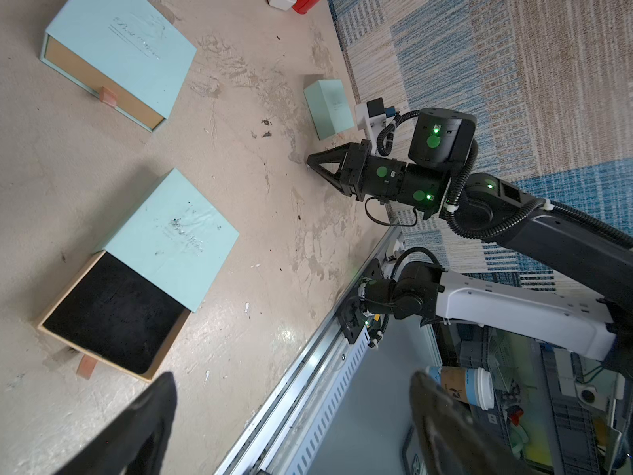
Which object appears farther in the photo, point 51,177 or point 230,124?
point 230,124

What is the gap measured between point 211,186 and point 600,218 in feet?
2.35

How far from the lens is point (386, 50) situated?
605mm

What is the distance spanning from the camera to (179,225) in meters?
0.22

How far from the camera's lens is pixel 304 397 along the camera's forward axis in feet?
1.25

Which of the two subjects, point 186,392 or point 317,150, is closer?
point 186,392

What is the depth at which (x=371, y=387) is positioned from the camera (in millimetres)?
521

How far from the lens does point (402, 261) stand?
0.71m

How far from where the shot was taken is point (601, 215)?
0.56m

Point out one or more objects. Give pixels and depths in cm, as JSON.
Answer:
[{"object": "drawer-style jewelry box", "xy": [178, 234], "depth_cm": 22.3}]

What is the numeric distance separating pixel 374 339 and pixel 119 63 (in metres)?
0.55

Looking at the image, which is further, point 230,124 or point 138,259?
point 230,124

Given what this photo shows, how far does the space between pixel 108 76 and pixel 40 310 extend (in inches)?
6.70

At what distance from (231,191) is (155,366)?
0.18m

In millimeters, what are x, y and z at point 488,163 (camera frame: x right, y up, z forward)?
(370, 151, 604)

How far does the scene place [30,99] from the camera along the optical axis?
6.93 inches

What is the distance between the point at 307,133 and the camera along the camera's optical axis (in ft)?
1.49

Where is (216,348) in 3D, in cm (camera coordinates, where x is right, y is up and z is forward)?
(-10.7, -11.0, 27.8)
